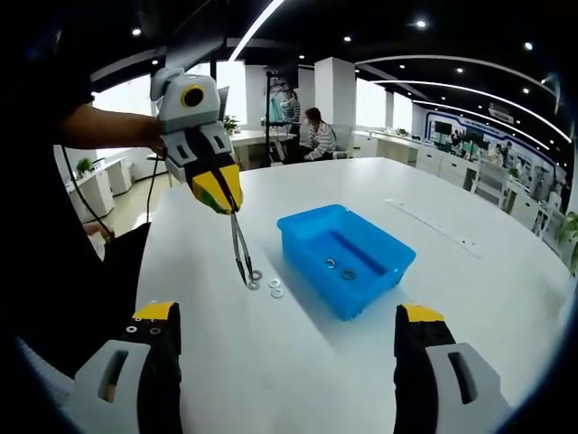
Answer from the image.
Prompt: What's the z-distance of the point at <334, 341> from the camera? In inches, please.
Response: Around 6.5 inches.

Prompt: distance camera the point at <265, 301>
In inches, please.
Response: Around 8.5 inches.

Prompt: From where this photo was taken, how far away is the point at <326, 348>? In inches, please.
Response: Around 6.3 inches.

